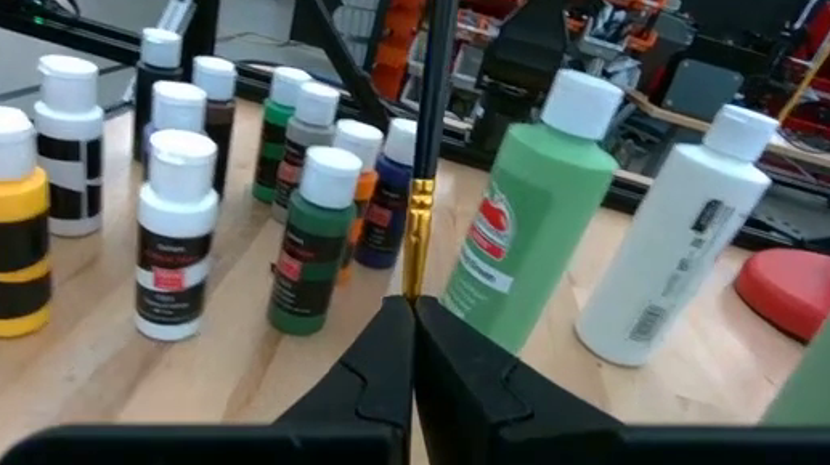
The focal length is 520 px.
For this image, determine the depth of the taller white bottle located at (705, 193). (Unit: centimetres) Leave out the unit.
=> 27.1
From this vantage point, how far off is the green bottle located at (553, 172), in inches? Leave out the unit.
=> 8.4
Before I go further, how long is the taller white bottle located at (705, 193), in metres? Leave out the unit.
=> 0.161
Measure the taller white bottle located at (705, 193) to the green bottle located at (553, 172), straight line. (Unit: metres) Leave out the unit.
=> 0.116
